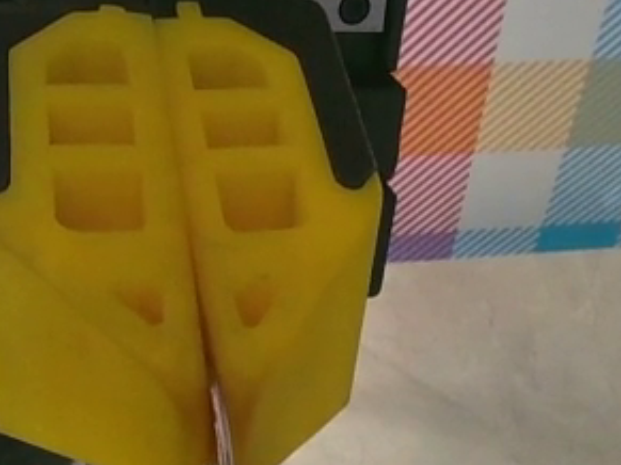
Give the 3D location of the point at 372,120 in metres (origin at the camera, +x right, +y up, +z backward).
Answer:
(0.011, 0.021, -0.161)

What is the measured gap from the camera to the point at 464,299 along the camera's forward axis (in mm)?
730

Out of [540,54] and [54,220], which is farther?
[540,54]

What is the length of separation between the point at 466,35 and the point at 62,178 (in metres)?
0.650

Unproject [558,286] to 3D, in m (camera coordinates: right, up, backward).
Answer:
(0.215, -0.049, -0.754)

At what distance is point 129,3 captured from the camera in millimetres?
128

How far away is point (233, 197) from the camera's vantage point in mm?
101

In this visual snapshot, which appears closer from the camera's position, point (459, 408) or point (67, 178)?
point (67, 178)

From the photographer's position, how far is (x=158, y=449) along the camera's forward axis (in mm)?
85

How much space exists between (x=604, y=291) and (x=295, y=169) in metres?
0.701

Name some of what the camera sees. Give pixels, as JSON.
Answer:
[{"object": "keyring", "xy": [220, 463]}]

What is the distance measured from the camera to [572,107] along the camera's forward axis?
0.775m

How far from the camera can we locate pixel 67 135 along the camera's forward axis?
0.102 meters

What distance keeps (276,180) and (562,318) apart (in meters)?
0.657

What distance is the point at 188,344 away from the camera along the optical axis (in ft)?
0.279

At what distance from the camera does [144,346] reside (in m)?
0.084

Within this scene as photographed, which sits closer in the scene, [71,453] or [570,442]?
[71,453]
